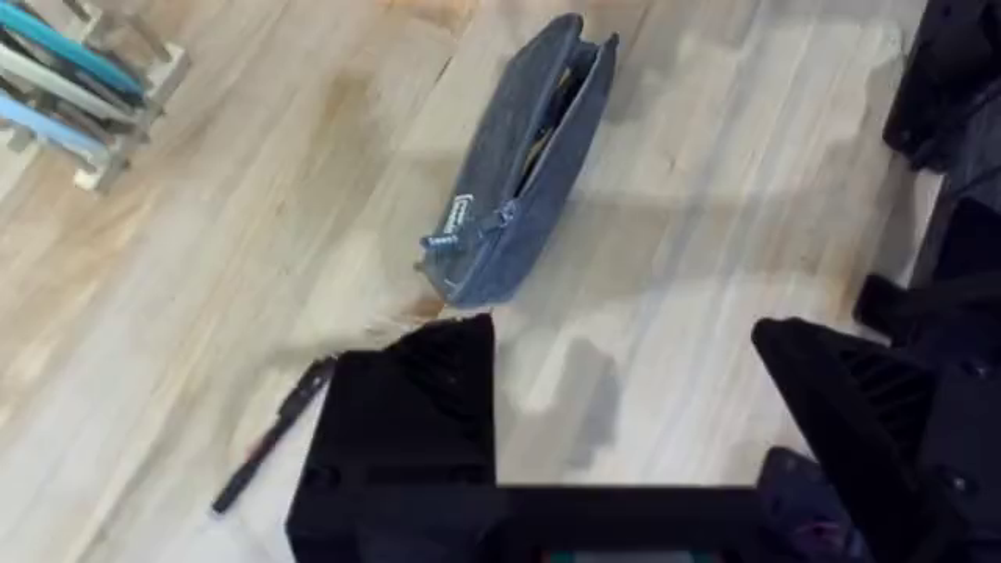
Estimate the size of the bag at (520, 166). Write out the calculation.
True size ≈ 21.7 cm
Endpoints: (452, 305), (582, 41)
Apparent size = √((582 − 452)² + (305 − 41)²) = 294 px
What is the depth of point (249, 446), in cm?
40.5
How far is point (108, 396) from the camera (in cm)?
39.8
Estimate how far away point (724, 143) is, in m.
0.50
